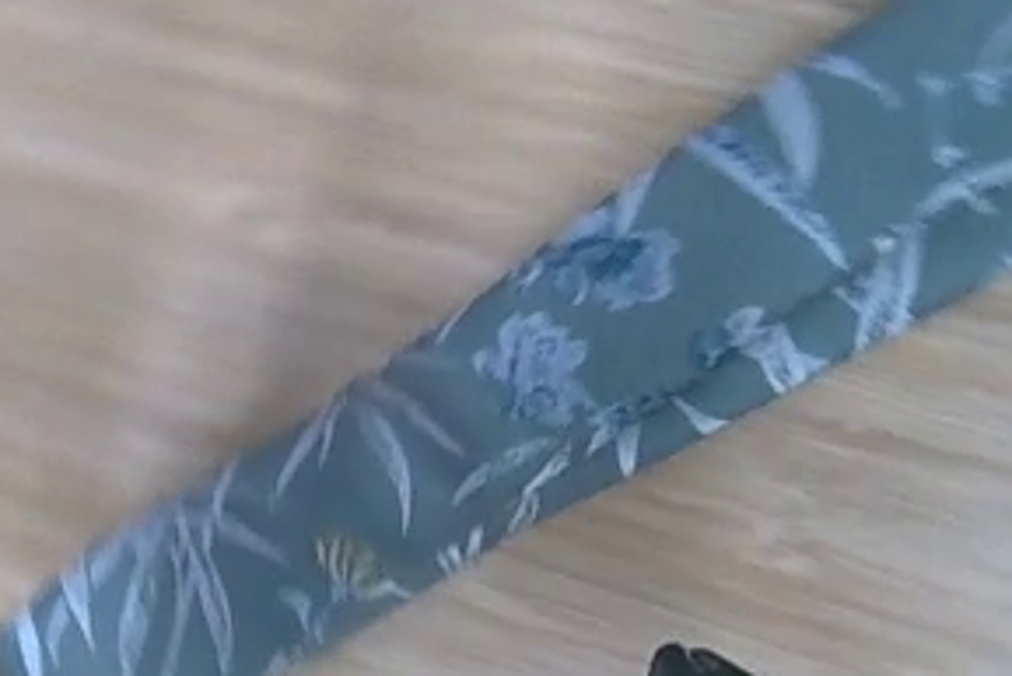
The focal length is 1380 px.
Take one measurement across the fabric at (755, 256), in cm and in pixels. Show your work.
Real size: about 4.1 cm
Endpoints: (684, 140), (825, 370)
Apparent size = sqrt((825 - 684)^2 + (370 - 140)^2) = 270 px
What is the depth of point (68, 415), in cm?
25.5
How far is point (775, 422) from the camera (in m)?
0.219
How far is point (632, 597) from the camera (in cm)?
22.9
